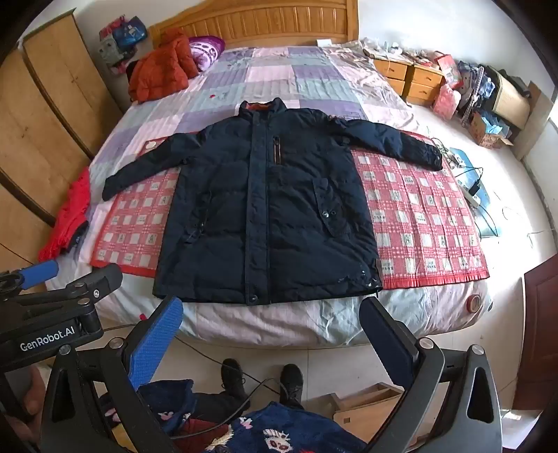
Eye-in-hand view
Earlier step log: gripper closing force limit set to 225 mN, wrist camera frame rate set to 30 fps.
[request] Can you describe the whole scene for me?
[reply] This is a cluttered bedroom seen from above, with a dark padded jacket spread out on a red and white checked cloth over a bed. A wooden headboard and small wooden drawers are at the far end, and various belongings are piled around the sides. Black gripper parts with blue pads frame the view, and a person's legs and dark shoes show near the bottom.
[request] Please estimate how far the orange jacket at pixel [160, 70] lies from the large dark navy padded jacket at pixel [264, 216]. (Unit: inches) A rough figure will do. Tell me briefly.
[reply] Straight line: 60 inches.
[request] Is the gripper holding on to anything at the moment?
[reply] No, its jaws are open and nothing is held between them.
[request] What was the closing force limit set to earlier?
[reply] The closing force limit was set to 225 mN.
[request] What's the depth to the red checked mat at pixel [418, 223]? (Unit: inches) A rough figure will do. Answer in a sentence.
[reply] It's roughly 22 inches from the lens.
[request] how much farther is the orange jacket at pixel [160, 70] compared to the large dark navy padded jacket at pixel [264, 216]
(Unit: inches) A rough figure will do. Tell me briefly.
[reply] About 20 inches further away.
